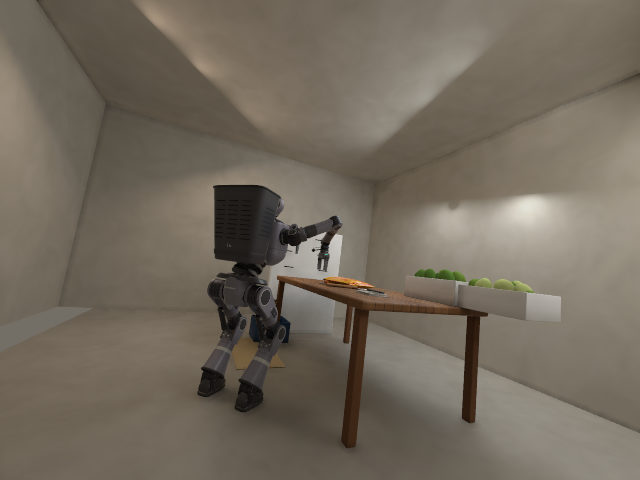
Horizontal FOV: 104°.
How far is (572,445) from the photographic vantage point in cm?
148.0

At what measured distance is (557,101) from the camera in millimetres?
2385

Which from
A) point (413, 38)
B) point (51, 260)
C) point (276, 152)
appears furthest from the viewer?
point (276, 152)

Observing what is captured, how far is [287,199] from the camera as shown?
4.362 meters

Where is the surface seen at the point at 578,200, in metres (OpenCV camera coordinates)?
(2.283, -0.349, 2.207)

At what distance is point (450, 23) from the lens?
70.59 inches

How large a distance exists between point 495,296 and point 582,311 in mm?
1429

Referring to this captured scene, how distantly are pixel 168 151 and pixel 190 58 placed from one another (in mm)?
1639

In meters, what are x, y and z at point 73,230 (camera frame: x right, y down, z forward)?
(-3.086, -0.119, 3.128)

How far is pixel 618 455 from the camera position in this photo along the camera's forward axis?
1437 millimetres

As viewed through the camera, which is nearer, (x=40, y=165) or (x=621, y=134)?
(x=621, y=134)

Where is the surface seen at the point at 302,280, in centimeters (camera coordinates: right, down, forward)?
(-16.6, 38.5, 237.7)

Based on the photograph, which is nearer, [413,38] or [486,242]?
[413,38]

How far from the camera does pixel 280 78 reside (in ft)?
8.293

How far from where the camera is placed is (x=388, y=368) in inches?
92.89

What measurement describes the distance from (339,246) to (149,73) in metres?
2.936

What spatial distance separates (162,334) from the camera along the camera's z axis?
253.1cm

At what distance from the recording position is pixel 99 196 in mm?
3299

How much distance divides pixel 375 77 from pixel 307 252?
2054mm

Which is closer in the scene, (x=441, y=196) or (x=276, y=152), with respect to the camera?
(x=441, y=196)

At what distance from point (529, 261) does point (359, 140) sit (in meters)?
2.451

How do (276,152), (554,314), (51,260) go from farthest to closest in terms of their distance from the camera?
1. (276,152)
2. (51,260)
3. (554,314)

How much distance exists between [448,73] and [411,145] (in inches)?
50.48
